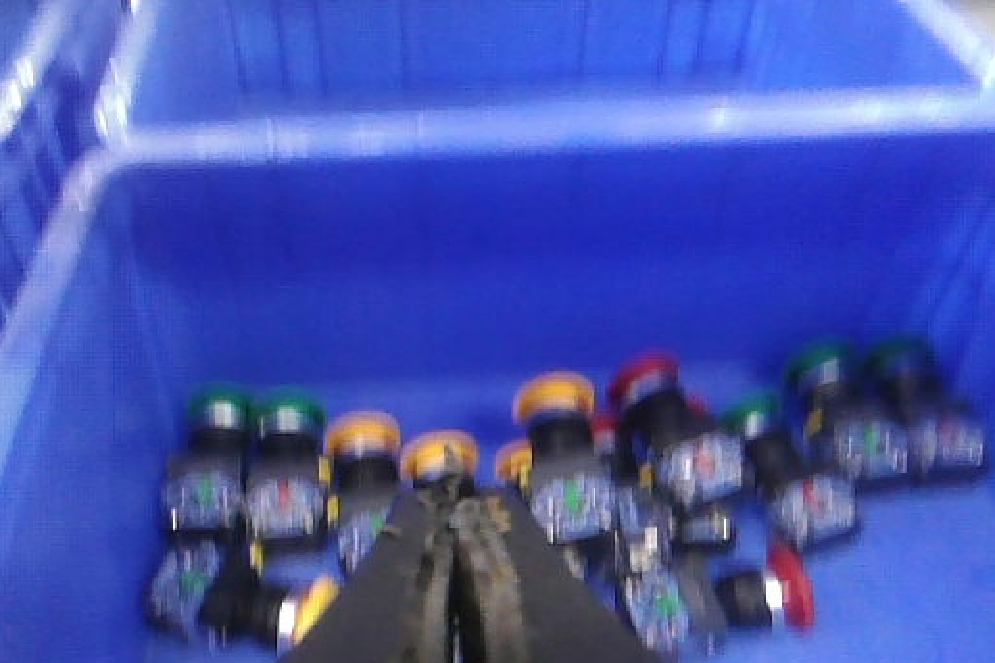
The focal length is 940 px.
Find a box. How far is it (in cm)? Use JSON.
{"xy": [267, 16], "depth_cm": 66.2}
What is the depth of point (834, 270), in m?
0.472
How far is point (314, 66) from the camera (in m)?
0.685
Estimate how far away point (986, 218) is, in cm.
44.9
